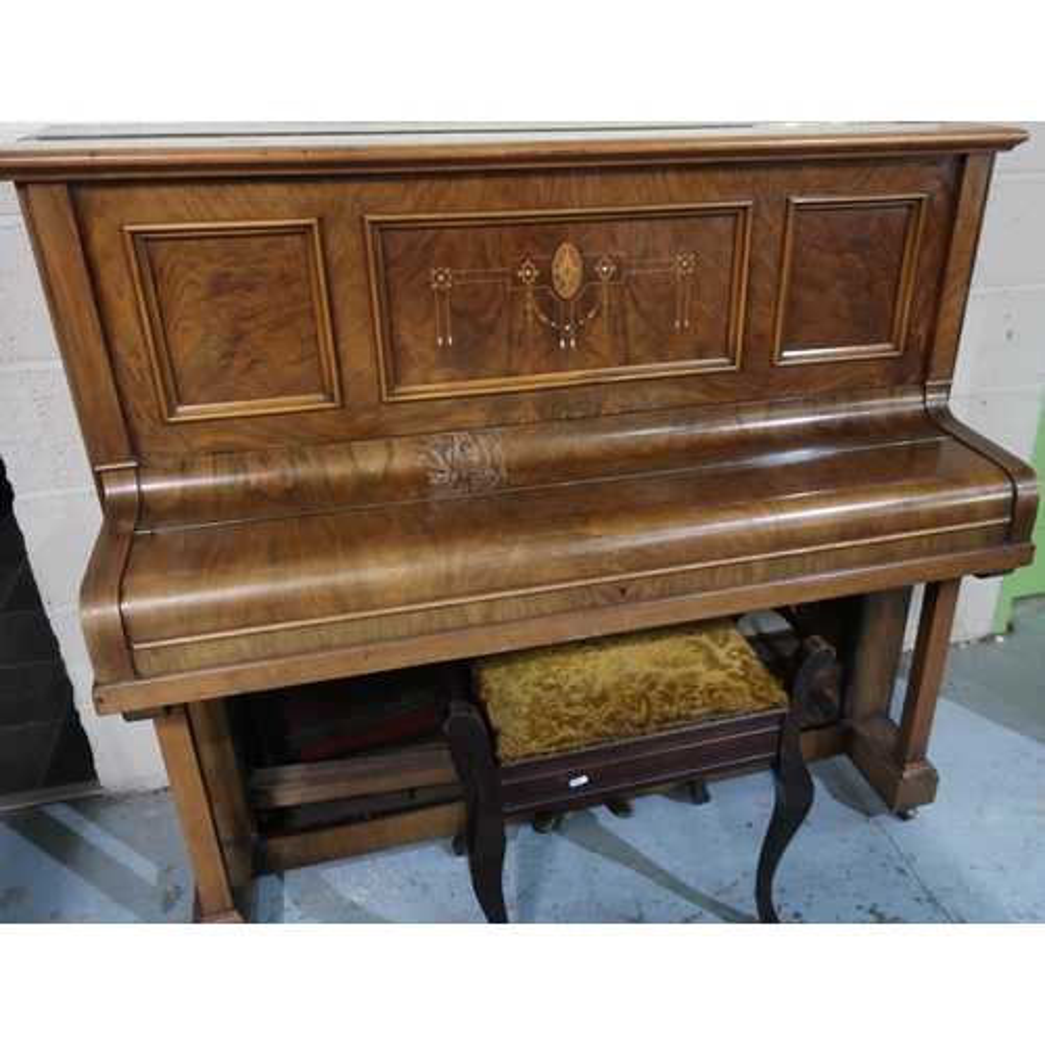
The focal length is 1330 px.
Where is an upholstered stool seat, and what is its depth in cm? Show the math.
Position in the image: (621, 732)
Opposite edges: (454, 757), (801, 707)
Apparent span = √((801 - 454)² + (757 - 707)²) = 351 px
True span ≈ 52.0 cm
Distance = focal length × true span / apparent span = 1330 × 52.0 / 351 = 197.0 cm
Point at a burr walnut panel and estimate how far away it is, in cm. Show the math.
Position in the image: (483, 320)
Opposite edges: (101, 320), (941, 264)
Apparent span = √((941 - 101)² + (320 - 264)²) = 842 px
True span ≈ 123.7 cm
Distance = focal length × true span / apparent span = 1330 × 123.7 / 842 = 195.4 cm
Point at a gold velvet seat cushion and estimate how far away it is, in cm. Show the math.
Position in the image: (619, 686)
Opposite edges: (485, 703), (765, 669)
Apparent span = √((765 - 485)² + (703 - 669)²) = 282 px
True span ≈ 42.2 cm
Distance = focal length × true span / apparent span = 1330 × 42.2 / 282 = 199.0 cm
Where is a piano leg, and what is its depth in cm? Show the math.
Position in the image: (914, 730)
Opposite edges: (889, 807), (931, 584)
Apparent span = √((931 - 889)² + (807 - 584)²) = 227 px
True span ≈ 40.7 cm
Distance = focal length × true span / apparent span = 1330 × 40.7 / 227 = 238.5 cm
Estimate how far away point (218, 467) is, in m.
1.928
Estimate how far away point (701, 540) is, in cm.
191.4
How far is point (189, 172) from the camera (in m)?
1.781
